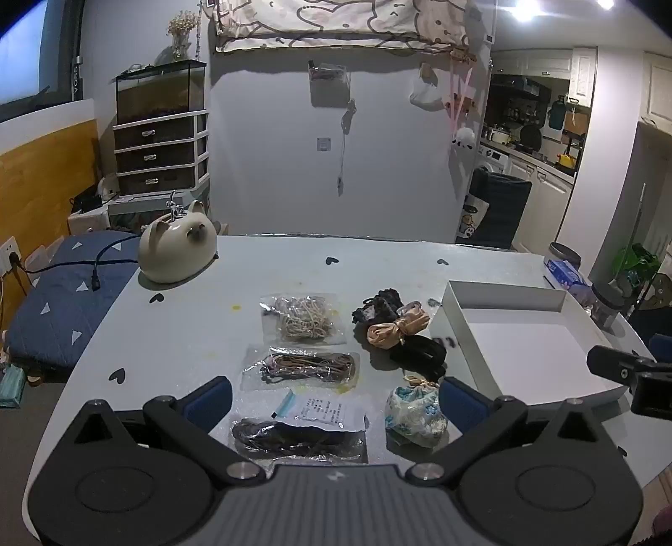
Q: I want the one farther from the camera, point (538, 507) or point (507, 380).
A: It would be point (507, 380).
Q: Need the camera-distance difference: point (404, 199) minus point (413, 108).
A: Approximately 25.3 cm.
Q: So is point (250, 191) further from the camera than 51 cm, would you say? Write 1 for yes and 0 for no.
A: 1
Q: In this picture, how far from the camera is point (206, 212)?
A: The camera is 121.7 cm from point (206, 212).
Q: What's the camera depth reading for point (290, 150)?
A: I'd say 115.3 cm.
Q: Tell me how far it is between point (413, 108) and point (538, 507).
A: My estimate is 134.6 cm.
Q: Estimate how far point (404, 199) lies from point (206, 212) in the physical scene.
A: Best guess: 86.2 cm.
